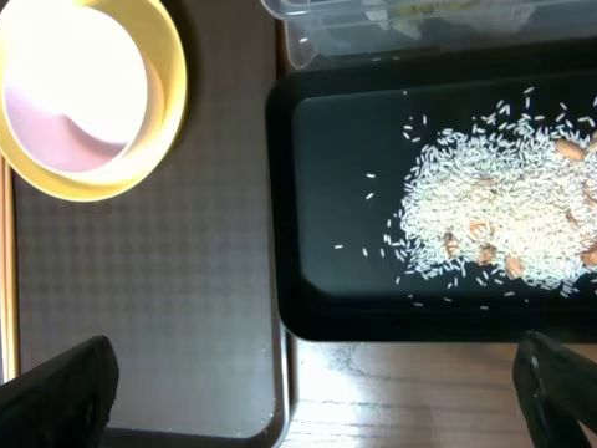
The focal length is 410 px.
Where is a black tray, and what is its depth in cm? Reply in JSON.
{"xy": [340, 111], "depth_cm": 30.5}
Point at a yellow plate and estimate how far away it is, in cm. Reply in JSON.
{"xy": [154, 20], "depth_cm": 31.1}
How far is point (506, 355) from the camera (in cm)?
29.9
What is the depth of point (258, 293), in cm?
32.8
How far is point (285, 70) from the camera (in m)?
0.31
